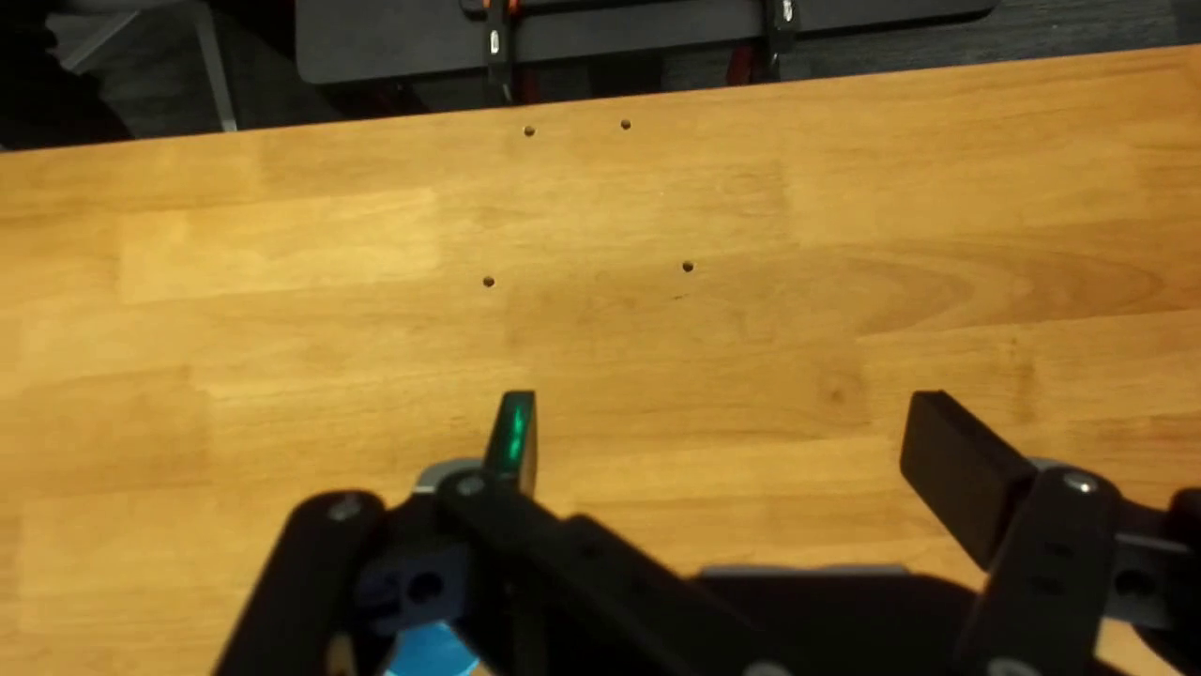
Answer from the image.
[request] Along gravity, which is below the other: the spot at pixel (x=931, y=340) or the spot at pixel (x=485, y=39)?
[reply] It's the spot at pixel (x=931, y=340).
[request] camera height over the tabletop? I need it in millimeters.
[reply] The camera is at 531 millimetres.
